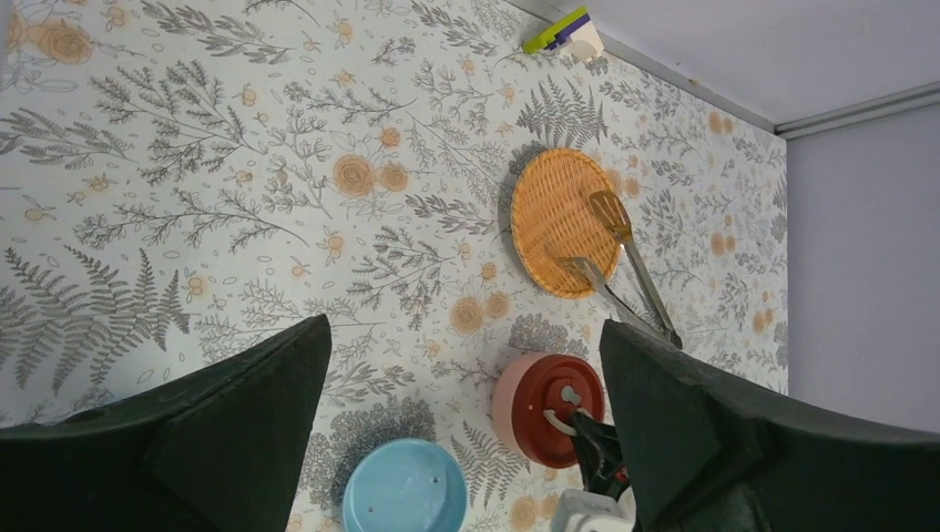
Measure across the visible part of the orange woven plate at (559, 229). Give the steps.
Actual size ~ 17.4 cm
Edges: (554, 150), (573, 297)
Size in pixels = sqrt((573 - 554)**2 + (297 - 150)**2) = 148 px
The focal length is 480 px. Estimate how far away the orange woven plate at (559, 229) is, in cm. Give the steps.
Depth = focal length * actual size / size in pixels = 480 * 17.4 / 148 = 56.4 cm
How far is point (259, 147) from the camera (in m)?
0.401
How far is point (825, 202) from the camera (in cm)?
88.9
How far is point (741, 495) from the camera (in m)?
0.073
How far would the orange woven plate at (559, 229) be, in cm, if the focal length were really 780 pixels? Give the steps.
Depth = focal length * actual size / size in pixels = 780 * 17.4 / 148 = 91.7 cm
